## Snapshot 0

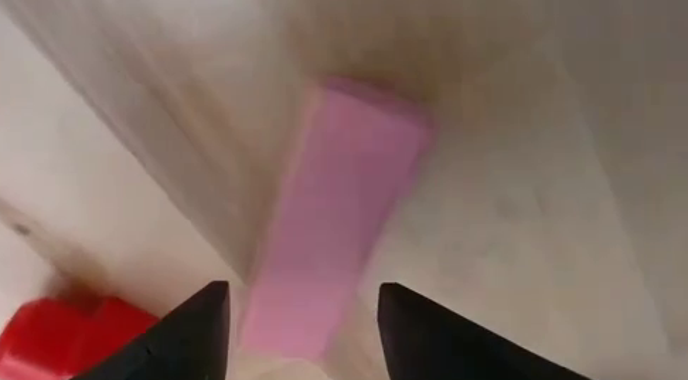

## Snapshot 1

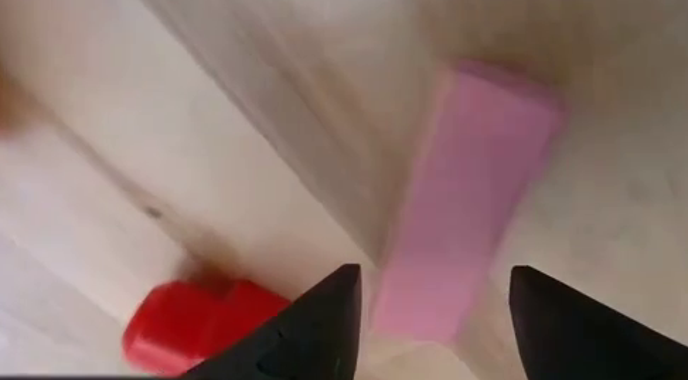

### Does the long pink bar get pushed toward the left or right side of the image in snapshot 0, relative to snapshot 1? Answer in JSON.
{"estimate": "left"}

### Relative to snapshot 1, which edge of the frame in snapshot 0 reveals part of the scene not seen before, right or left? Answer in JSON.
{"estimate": "right"}

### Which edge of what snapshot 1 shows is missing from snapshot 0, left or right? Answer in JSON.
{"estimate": "left"}

